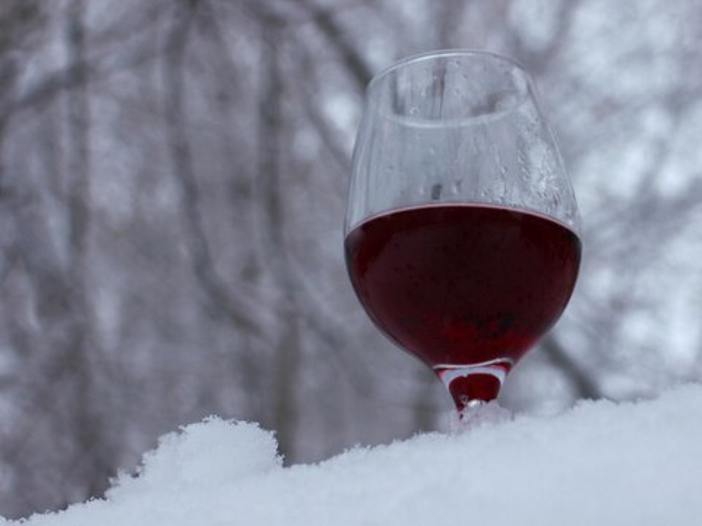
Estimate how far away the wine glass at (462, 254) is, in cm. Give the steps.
Edges: (462, 51), (462, 413)
Real size ≈ 11.8 cm
Size in the image = 413 - 51 = 362 px
Focal length ≈ 2270 px
Distance from the camera = focal length · real size / size in the image = 2270 · 11.8 / 362 = 74.0 cm
